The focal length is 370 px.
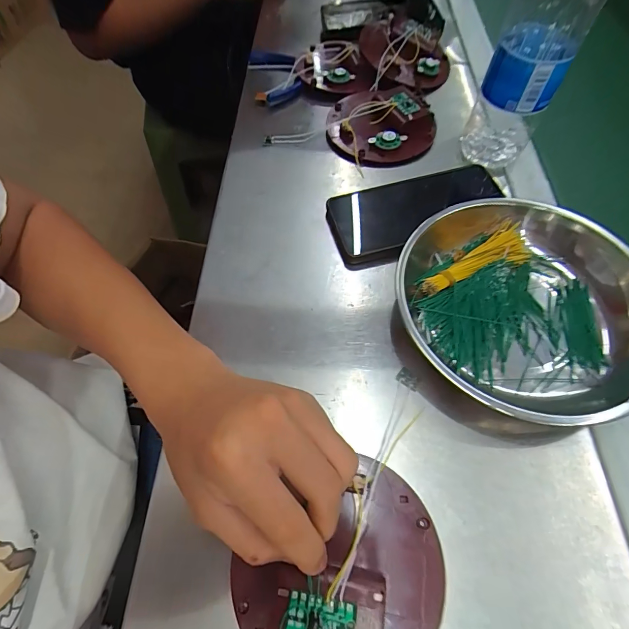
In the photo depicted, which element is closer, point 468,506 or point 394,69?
point 468,506

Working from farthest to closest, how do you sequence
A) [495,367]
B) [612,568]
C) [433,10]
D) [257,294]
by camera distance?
[433,10] → [257,294] → [495,367] → [612,568]

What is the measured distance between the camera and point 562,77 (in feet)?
1.06

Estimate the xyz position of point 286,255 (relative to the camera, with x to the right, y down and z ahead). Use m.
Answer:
(-0.025, -0.054, 0.342)

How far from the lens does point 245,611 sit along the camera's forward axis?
0.21 metres

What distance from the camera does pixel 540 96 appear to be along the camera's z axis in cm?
32.2

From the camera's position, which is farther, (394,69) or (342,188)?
(394,69)

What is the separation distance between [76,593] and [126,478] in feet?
0.27

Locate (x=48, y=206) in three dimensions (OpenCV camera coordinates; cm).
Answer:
(-22.4, -9.1, 31.5)

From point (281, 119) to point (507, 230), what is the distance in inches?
11.87

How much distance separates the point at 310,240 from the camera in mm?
352

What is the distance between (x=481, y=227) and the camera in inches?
12.84

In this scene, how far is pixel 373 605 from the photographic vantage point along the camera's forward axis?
196 millimetres

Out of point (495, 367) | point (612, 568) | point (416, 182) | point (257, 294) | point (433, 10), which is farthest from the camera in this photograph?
point (433, 10)

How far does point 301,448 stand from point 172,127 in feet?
3.11

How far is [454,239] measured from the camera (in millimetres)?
329

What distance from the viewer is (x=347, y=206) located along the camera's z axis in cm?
35.9

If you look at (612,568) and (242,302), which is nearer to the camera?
(612,568)

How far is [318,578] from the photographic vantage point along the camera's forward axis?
0.674 ft

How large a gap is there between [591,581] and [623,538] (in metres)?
0.03

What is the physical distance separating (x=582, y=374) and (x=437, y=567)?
17.1 cm

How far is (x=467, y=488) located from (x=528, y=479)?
40mm

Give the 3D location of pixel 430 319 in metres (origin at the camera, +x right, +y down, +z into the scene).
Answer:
(0.092, 0.004, 0.298)
